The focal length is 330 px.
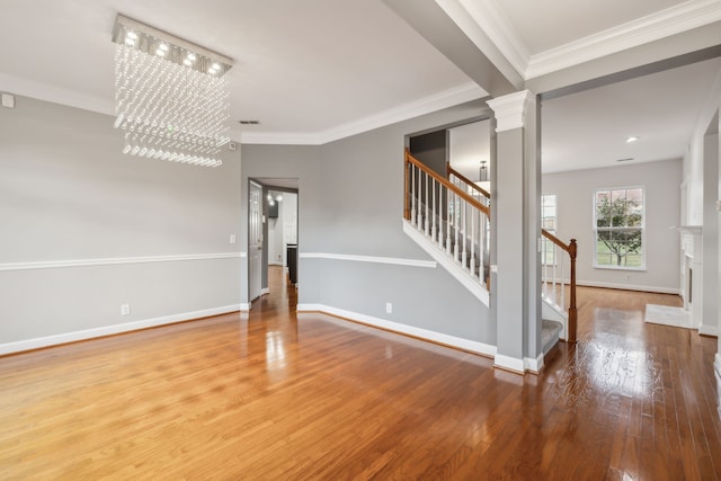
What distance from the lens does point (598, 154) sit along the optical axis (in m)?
6.24

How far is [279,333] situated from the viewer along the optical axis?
399 cm

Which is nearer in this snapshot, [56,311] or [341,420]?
[341,420]

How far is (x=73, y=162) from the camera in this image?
3566 mm

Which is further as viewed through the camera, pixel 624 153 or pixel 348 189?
pixel 624 153

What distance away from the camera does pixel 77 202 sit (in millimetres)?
3580

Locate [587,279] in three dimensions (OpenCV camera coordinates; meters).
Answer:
(5.28, 0.92, 7.60)

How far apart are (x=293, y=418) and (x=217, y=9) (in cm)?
278

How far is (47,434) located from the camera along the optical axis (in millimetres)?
1989

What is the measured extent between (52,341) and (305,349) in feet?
8.79

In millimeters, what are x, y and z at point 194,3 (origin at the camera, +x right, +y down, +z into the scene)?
(-1091, -1553, 2145)

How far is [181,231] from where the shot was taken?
4.41m

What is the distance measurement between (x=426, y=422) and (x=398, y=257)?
2.16 meters

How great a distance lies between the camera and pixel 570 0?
6.75ft

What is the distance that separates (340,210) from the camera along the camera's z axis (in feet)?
15.6

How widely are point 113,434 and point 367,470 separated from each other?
157 centimetres

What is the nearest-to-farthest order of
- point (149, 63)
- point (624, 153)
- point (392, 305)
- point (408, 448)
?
point (408, 448)
point (149, 63)
point (392, 305)
point (624, 153)

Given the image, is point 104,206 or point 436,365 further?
point 104,206

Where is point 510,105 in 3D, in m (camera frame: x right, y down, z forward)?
(1.31, -1.17, 2.84)

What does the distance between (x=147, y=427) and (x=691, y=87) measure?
5655mm

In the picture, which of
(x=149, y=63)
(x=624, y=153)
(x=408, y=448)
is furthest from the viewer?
(x=624, y=153)

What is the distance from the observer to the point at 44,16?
2.28 m

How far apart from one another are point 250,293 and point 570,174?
7625 millimetres
